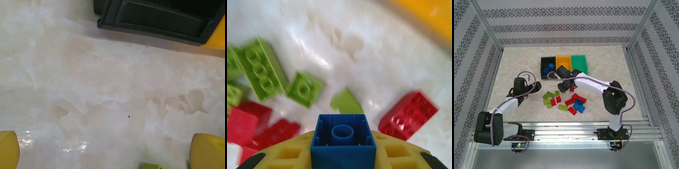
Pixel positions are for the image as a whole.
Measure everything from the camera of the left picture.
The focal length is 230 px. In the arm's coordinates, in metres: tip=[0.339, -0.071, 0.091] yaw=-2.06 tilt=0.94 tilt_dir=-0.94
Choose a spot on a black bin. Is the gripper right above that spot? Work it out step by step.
Black bin: at (169, 19)
Where the gripper would land: (47, 144)
Offset right in the image: about 0.085 m
Offset up in the image: about 0.103 m
Image right, in the arm's axes = (cos(yaw), sin(yaw)) = (cos(-2.06), sin(-2.06)) = (-0.470, -0.883)
Image up, in the arm's axes = (-sin(yaw), cos(yaw)) = (0.883, -0.470)
Move = offset right * image right + offset up * image up = 0.085 * (-0.470, -0.883) + 0.103 * (0.883, -0.470) = (0.051, -0.123) m
Goal = tip + move = (0.339, -0.071) + (0.051, -0.123) = (0.390, -0.194) m
Length of the move = sqrt(0.051^2 + (-0.123)^2) = 0.133 m
Lined up (within 0.02 m)? 0.133 >= 0.02, so no
